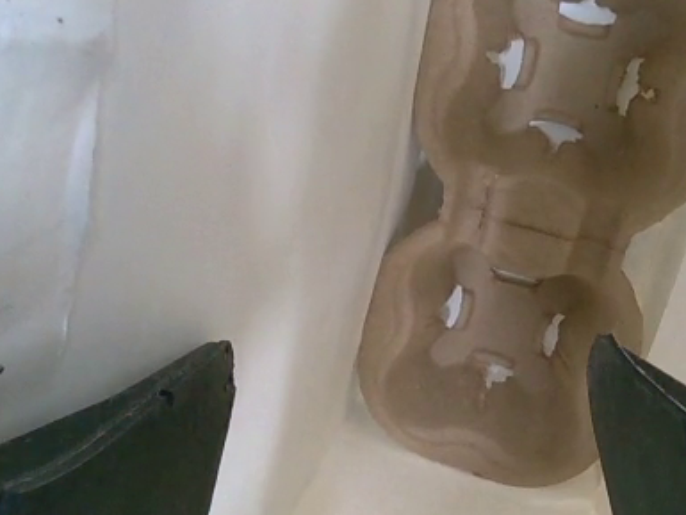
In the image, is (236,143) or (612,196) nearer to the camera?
(236,143)

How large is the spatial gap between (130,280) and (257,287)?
0.046 meters

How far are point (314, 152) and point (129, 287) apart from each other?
68 mm

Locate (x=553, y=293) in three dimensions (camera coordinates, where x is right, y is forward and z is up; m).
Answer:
(0.069, 0.223, -0.012)

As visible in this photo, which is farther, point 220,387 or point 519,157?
point 519,157

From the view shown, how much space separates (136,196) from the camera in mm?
118

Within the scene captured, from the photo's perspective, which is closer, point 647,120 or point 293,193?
point 293,193

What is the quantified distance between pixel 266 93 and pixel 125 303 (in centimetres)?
5.3

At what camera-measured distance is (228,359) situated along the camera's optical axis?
147 millimetres

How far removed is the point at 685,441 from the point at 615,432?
35mm

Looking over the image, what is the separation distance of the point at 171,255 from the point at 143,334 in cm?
1.5

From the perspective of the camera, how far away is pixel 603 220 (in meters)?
0.212

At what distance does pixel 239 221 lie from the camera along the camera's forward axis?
15.0 cm

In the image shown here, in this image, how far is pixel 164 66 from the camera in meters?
0.116

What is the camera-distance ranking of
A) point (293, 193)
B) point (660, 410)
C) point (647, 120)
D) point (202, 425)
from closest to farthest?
point (660, 410) < point (202, 425) < point (293, 193) < point (647, 120)

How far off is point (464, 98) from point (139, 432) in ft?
0.499

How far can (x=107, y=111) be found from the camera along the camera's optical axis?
10.8 cm

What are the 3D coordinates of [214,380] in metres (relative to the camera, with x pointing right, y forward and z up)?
(-0.024, 0.137, -0.024)

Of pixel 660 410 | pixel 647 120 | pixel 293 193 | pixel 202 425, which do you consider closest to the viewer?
pixel 660 410

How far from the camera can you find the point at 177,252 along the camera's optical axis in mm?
132

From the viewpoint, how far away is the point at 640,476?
0.111 metres

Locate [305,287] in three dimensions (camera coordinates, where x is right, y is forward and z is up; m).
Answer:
(-0.010, 0.190, -0.008)

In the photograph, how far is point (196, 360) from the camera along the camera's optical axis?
0.432ft
